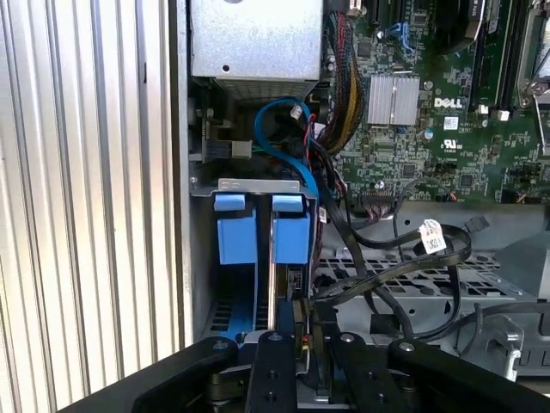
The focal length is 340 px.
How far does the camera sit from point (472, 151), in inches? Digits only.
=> 13
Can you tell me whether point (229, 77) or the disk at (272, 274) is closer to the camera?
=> point (229, 77)
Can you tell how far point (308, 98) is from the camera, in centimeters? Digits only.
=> 30
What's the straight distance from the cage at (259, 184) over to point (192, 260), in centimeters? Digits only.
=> 5
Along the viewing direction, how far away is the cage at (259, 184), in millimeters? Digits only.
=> 185
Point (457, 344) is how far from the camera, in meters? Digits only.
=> 0.26
